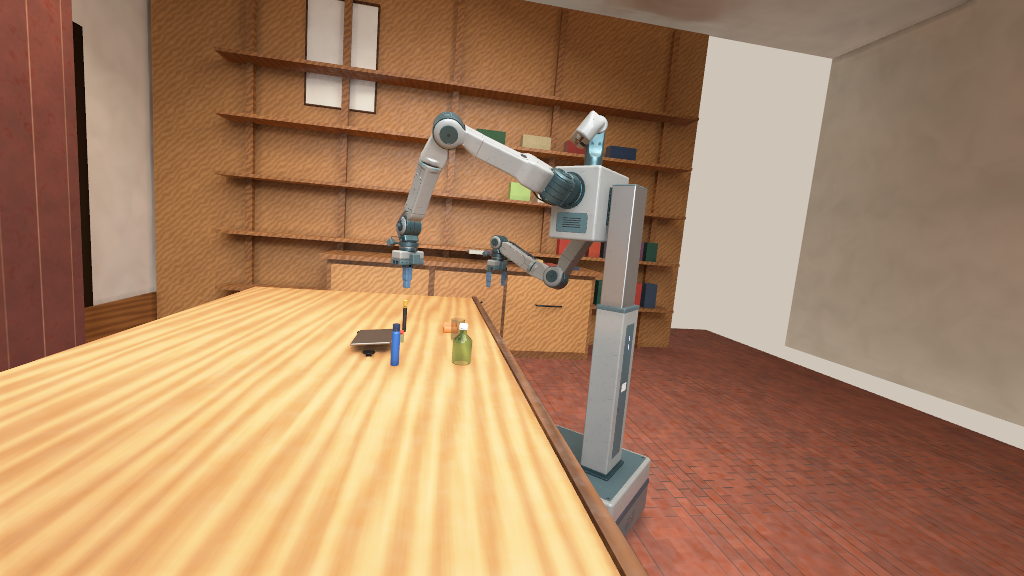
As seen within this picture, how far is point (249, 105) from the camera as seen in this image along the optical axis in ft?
12.566

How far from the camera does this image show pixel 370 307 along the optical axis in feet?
7.294

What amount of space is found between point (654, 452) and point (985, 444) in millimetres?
2481

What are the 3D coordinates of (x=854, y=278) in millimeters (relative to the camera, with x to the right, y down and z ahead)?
(3777, -105, 4767)

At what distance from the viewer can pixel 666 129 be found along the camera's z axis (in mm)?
4539

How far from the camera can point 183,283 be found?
4.005m

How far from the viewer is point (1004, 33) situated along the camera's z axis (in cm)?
361.3

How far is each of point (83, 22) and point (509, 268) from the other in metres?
3.554

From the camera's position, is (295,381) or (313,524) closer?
(313,524)

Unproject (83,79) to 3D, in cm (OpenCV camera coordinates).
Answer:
(-306.1, -148.9, 308.8)

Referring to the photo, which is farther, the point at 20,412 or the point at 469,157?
the point at 469,157

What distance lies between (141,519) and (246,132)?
13.497ft

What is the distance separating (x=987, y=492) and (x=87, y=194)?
600.1cm

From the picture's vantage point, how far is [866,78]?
4.766m

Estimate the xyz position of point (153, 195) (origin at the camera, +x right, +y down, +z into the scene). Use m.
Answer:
(-3.259, -0.841, 3.931)

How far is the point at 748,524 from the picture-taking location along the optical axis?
1.864 m

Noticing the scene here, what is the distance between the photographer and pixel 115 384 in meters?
1.038

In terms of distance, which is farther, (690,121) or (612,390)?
(690,121)

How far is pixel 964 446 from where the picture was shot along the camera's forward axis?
9.467ft

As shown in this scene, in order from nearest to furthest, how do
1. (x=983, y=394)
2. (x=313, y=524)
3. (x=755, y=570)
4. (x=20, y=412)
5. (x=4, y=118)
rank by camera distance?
(x=313, y=524), (x=20, y=412), (x=755, y=570), (x=4, y=118), (x=983, y=394)

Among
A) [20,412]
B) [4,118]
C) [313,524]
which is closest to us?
[313,524]

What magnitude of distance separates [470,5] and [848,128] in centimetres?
440.7

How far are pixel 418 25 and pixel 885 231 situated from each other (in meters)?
5.114
